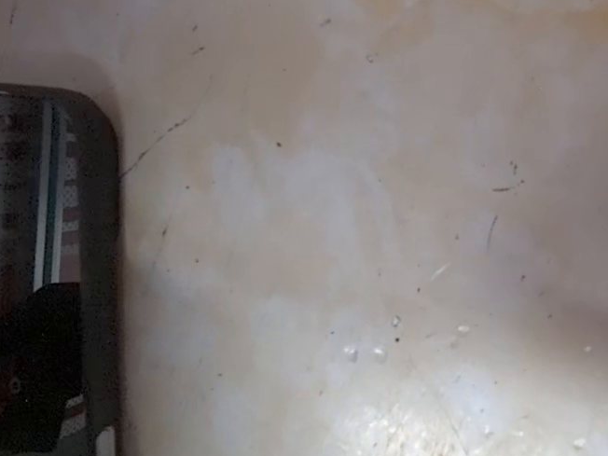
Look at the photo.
Operator: the point at (458,391) further from lens than the point at (73,160)
Robot: nope
Operator: Identify whichever of the point at (200,373) and the point at (452,31) lies farther from the camera.
Robot: point at (200,373)
Operator: What distance is the point at (99,363) from the camera at (inches)?
Robot: 8.1
Operator: How far does the camera sit from the point at (326,407) (inches)?
Robot: 6.6
Operator: What's the range from the camera to the point at (117,455) (inches)?
Robot: 8.3
Operator: need distance the point at (458,391) to the point at (326,407)
Use inches.
Robot: 1.5
